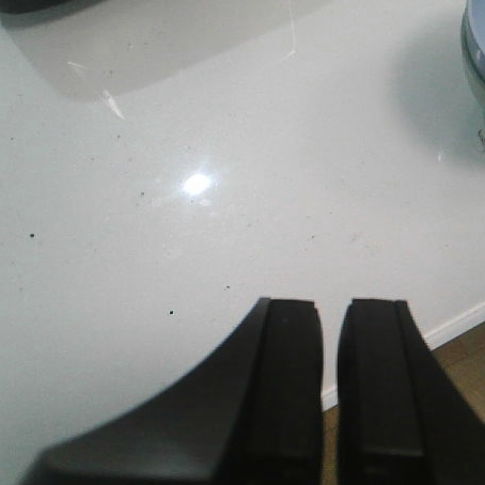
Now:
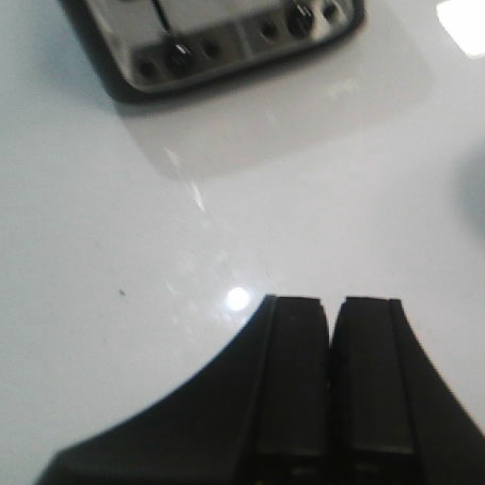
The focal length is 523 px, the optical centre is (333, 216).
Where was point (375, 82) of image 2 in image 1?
out of view
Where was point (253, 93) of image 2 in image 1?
out of view
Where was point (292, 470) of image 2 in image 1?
on the gripper
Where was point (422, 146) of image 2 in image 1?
[355, 38]
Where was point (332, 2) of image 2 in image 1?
out of view
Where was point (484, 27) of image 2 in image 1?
out of view
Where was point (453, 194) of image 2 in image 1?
[391, 93]
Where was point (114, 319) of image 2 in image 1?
[39, 264]
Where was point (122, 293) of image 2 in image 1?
[43, 234]
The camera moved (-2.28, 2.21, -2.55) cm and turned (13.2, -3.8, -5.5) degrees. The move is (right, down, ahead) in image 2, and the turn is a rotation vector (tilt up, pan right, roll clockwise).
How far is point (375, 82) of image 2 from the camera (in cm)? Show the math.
Match in image 1: out of view, so can't triangulate
Depth ≈ 50.1 cm
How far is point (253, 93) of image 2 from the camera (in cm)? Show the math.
Match in image 1: out of view, so can't triangulate
Depth ≈ 50.7 cm
